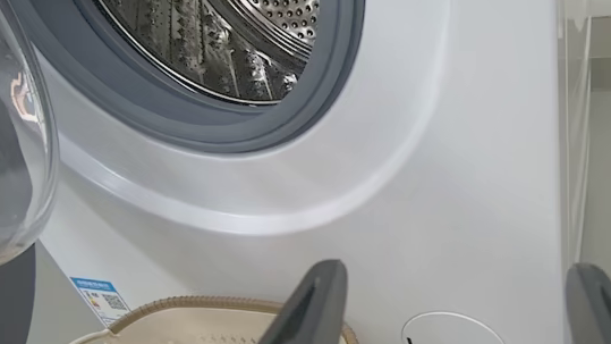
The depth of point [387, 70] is 40 cm.
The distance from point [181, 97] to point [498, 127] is 31 cm.
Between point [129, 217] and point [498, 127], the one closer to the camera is point [498, 127].
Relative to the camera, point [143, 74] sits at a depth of 57 cm.
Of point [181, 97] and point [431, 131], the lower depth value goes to point [431, 131].
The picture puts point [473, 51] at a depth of 35 cm.
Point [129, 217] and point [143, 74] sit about 14 cm from each other.
